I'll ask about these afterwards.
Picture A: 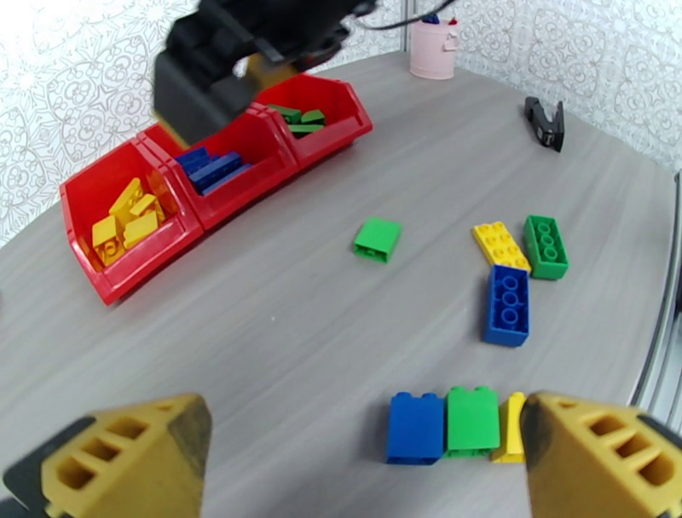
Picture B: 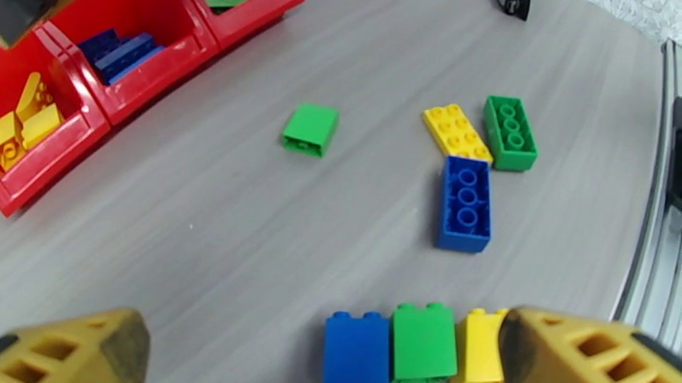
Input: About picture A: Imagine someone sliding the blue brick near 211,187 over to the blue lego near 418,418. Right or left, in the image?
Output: Right
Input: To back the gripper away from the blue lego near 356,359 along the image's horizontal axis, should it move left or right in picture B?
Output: Left
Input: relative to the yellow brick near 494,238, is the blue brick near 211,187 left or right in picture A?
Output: Left
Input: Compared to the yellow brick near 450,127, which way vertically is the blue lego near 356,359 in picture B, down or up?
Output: Down
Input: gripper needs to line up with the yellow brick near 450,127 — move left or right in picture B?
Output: Right
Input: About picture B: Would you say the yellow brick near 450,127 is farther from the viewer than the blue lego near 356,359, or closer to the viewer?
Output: Farther
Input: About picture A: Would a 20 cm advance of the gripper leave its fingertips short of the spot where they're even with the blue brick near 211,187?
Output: Yep
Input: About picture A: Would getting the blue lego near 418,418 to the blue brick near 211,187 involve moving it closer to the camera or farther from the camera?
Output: Farther
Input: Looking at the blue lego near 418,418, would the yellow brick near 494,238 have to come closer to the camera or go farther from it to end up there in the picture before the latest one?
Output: Closer
